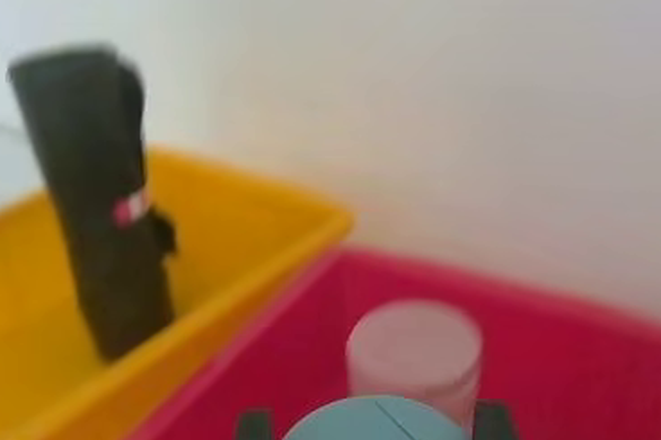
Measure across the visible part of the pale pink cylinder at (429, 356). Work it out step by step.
Physical size ≈ 5.0 cm
Endpoints: (350, 336), (480, 370)
Size in the image = √((480 - 350)² + (370 - 336)²) = 134 px
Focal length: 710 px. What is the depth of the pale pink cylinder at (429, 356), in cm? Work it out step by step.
Depth = focal length × physical size / size in the image = 710 × 5.0 / 134 = 26.5 cm
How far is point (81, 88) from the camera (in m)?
0.30
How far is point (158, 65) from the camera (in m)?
0.50
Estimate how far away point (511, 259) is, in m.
0.41
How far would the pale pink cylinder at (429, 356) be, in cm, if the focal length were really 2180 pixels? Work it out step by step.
Depth = focal length × physical size / size in the image = 2180 × 5.0 / 134 = 81.3 cm
